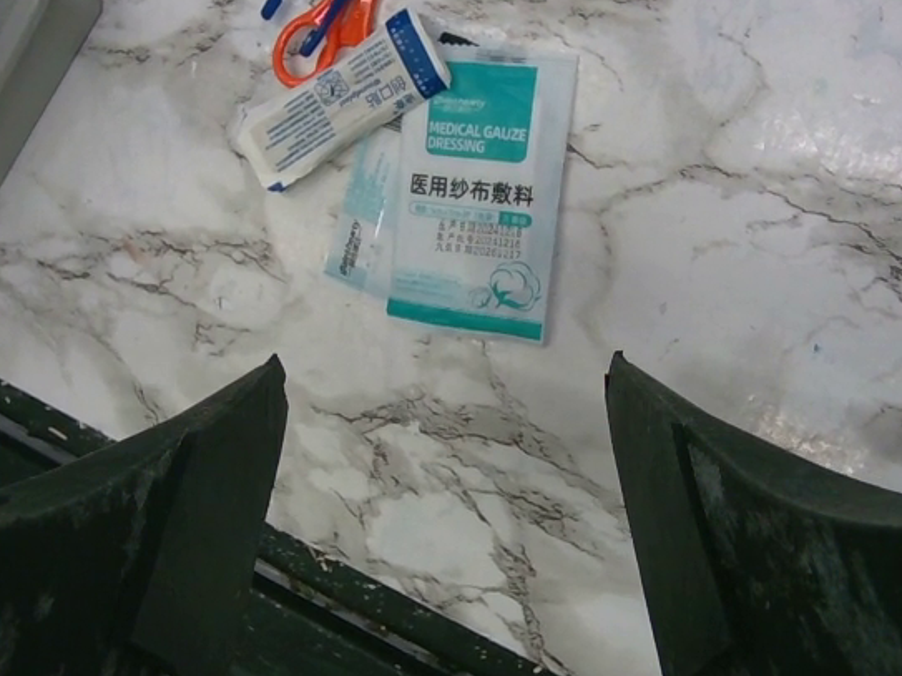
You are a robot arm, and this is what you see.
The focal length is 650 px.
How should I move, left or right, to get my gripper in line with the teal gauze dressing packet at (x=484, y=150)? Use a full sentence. In this image, the teal gauze dressing packet at (x=484, y=150) sits on the gripper's right.
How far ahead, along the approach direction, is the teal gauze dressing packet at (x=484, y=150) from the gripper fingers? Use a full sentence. The along-axis distance from the fingertips to the teal gauze dressing packet at (x=484, y=150) works out to 9.9 cm.
